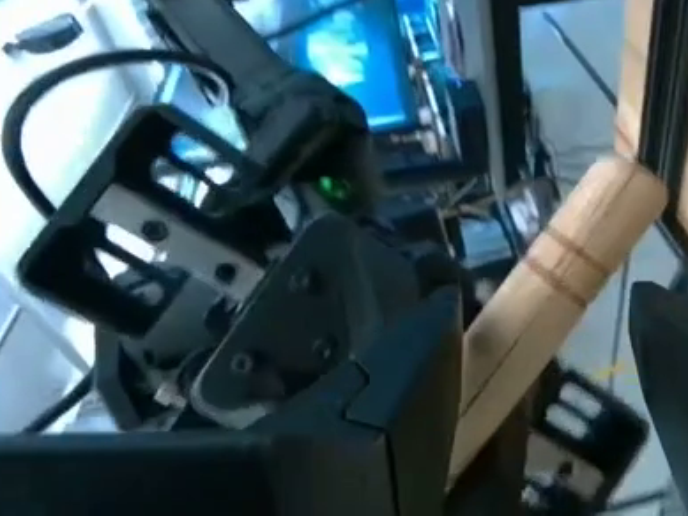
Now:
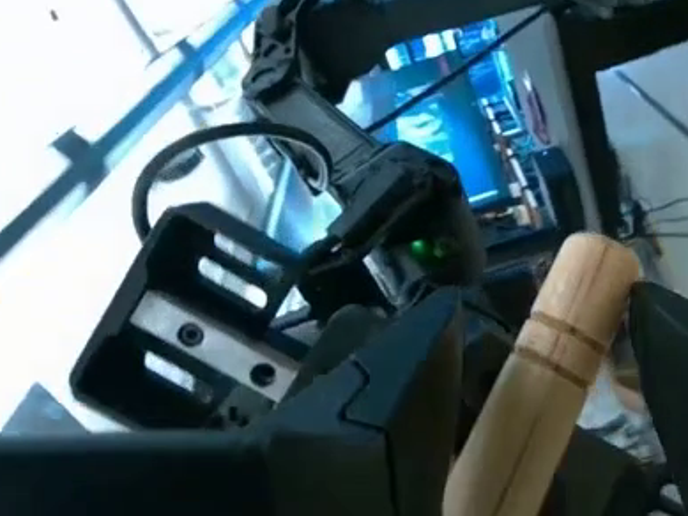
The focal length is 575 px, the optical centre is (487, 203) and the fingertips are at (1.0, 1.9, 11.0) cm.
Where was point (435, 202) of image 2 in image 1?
[341, 143]
